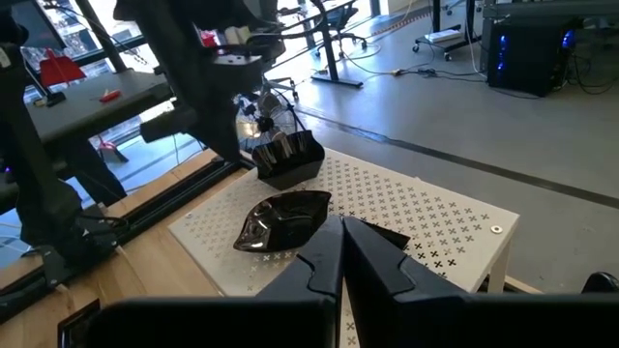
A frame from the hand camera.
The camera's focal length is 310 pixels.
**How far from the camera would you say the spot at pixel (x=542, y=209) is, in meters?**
About 1.507 meters

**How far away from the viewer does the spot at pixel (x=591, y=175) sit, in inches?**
About 63.3 inches

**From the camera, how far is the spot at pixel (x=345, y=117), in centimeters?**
About 275.8 centimeters

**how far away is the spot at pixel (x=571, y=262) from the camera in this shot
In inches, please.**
About 50.0 inches

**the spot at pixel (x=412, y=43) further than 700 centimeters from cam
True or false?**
False

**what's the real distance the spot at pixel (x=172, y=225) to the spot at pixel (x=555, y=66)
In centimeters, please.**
About 272.8 centimeters

